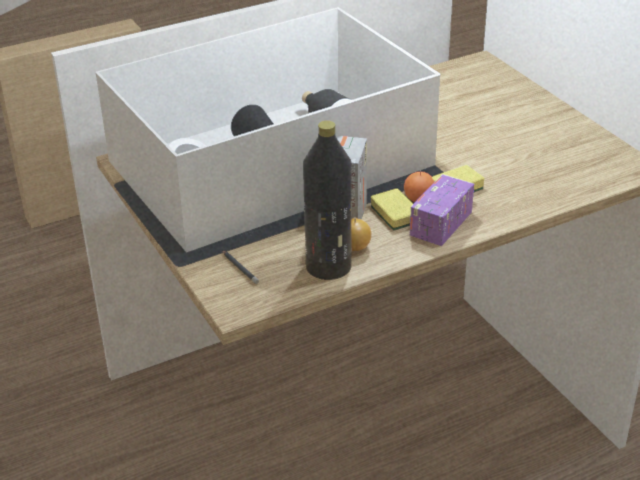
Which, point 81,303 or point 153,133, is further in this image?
point 81,303

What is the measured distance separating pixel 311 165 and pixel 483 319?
146.2cm

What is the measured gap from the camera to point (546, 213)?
7.225ft

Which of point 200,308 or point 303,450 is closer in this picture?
point 200,308

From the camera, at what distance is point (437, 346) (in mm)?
3134

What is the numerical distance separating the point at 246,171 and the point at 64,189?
1.694m

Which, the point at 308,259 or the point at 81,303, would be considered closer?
the point at 308,259

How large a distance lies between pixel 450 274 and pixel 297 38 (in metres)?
1.181

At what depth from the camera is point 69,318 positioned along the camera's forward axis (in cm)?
326.2

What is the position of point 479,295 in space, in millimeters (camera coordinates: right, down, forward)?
(476, 166, 3218)

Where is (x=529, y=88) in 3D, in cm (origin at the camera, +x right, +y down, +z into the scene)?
(51.2, -37.0, 263.6)

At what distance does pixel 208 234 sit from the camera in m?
2.119

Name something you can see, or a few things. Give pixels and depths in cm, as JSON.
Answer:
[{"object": "pen", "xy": [241, 267], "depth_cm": 205.5}, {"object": "box", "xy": [441, 210], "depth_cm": 209.3}]

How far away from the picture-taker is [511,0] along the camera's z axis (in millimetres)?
2649

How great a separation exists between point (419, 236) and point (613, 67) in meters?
0.641

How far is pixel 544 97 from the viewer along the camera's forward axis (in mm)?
2598

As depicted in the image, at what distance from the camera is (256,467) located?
2.770 meters

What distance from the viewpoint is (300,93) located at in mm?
2572
